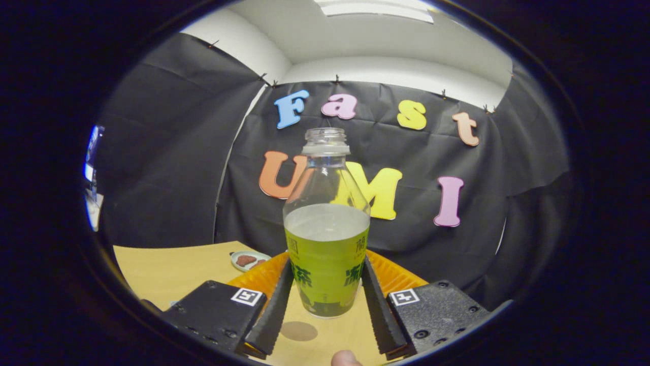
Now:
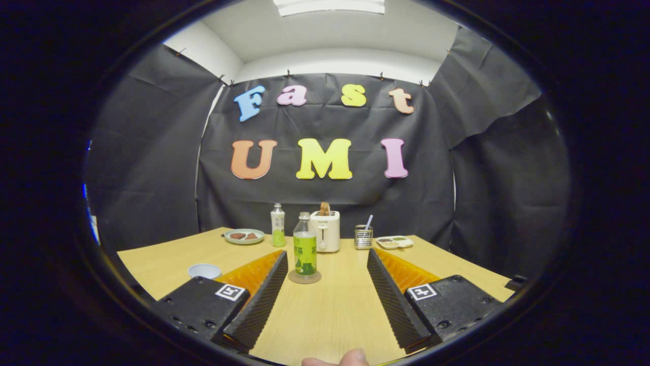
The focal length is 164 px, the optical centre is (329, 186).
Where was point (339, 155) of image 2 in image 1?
[385, 189]
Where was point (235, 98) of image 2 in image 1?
[276, 101]
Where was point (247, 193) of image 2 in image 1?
[270, 213]
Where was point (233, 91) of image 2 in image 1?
[275, 93]
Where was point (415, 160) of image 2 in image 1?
[470, 206]
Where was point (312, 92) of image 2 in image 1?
[363, 105]
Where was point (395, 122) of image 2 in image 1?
[457, 156]
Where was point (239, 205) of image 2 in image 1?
[260, 223]
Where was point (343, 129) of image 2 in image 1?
[395, 157]
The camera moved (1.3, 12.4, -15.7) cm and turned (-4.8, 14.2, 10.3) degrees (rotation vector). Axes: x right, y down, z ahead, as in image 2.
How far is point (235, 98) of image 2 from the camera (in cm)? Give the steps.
In image 1: (276, 101)
Lens distortion: too large to triangulate
Depth by eye ≈ 98.8 cm
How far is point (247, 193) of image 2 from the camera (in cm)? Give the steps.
In image 1: (270, 213)
Lens distortion: too large to triangulate
Depth by eye ≈ 90.5 cm
